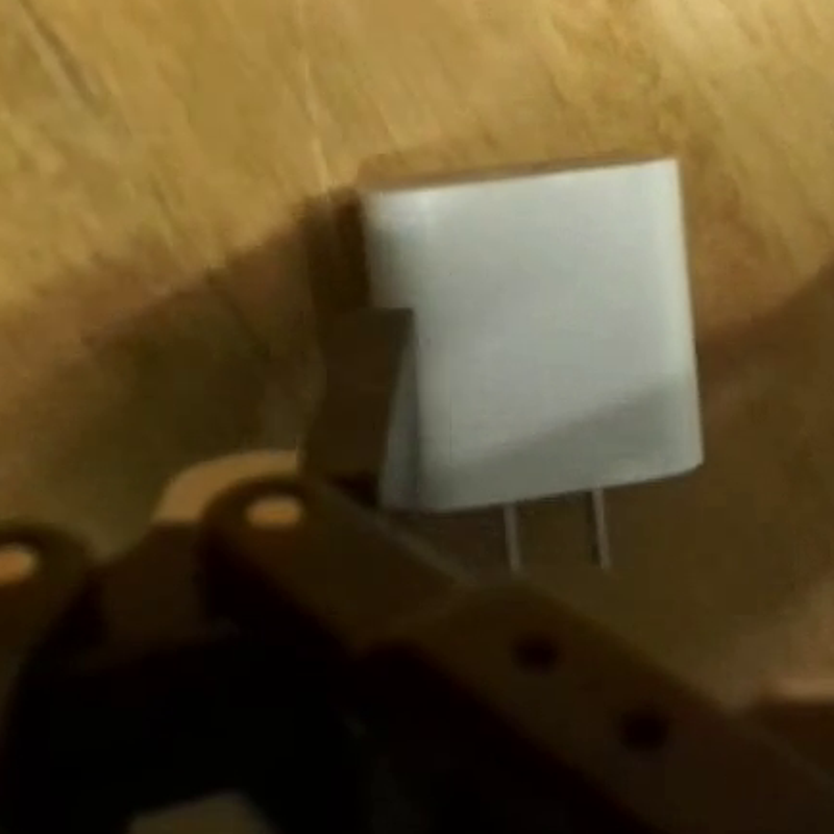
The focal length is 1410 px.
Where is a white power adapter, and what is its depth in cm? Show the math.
Location: (544, 331)
Edge pixels: (517, 174), (544, 497)
Apparent span = sqrt((544 - 517)**2 + (497 - 174)**2) = 324 px
Real span ~ 4.4 cm
Depth = focal length * real span / apparent span = 1410 * 4.4 / 324 = 19.1 cm
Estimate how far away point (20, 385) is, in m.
0.196
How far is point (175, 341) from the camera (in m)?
0.199
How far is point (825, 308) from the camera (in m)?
0.220
